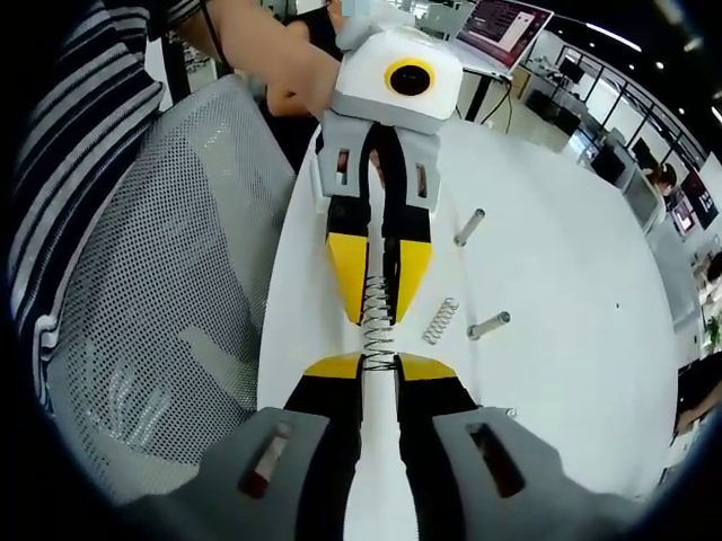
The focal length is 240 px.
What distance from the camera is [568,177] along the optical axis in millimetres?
523

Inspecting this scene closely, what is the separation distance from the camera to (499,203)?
1.183 feet

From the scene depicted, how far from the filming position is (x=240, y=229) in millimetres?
222

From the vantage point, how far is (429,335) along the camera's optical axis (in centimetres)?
22.0

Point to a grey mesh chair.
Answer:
[169,316]

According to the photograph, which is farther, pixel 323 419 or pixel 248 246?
pixel 248 246

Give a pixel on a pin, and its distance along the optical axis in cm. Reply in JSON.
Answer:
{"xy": [489, 328], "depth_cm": 19.7}

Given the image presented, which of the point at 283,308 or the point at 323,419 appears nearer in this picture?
the point at 323,419

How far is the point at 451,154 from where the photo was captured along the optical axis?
41.7cm

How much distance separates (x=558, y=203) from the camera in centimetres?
42.2

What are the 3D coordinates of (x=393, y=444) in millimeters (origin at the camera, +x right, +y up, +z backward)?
(19, -159, -158)

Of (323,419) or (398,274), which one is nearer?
(323,419)

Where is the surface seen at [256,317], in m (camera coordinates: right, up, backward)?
(-0.121, -0.062, -0.228)

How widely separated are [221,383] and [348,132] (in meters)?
0.232

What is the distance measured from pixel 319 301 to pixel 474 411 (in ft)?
0.609

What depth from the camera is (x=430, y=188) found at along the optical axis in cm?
15.0

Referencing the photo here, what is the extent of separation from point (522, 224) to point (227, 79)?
0.469 m

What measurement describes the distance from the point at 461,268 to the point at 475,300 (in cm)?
4.2

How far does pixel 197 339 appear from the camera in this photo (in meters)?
0.158
